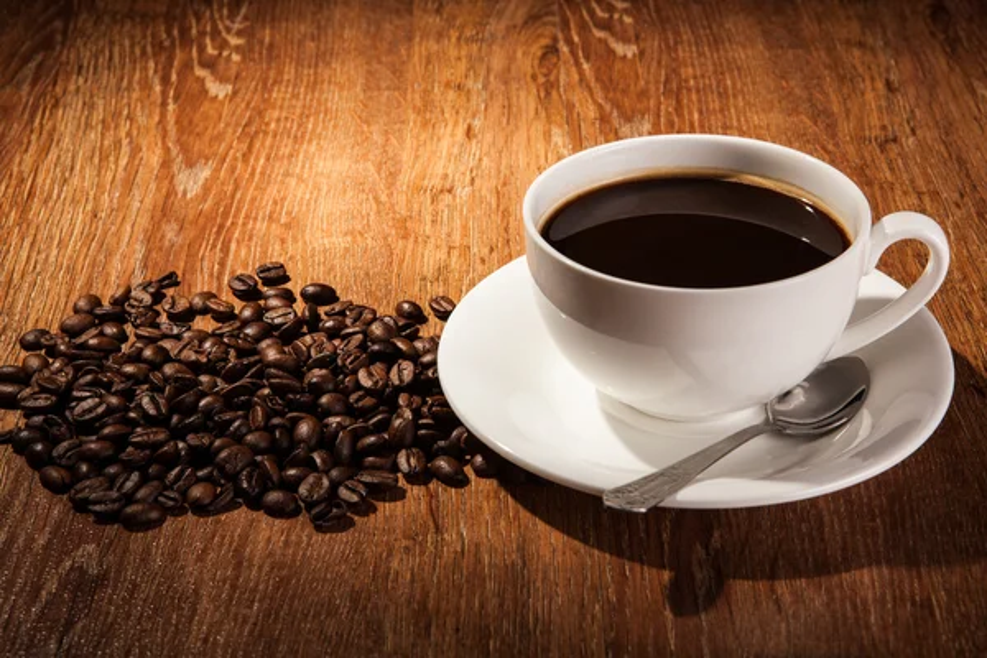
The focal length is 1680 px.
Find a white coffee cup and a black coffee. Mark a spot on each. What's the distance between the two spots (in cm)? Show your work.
White coffee cup: at (714, 323), depth ≈ 44.7 cm
Black coffee: at (696, 232), depth ≈ 48.7 cm
Gap in the image plane ≈ 2.6 cm
Depth gap = 48.7 − 44.7 = 4.0 cm
Total distance = √(gap in the image plane² + depth gap²) = √(2.6² + 4.0²) = 4.8 cm
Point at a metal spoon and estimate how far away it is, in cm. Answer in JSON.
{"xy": [785, 417], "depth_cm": 48.0}
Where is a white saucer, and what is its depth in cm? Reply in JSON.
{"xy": [637, 446], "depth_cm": 47.8}
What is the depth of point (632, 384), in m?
0.474
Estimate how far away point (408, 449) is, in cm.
50.7
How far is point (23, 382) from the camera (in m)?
0.552
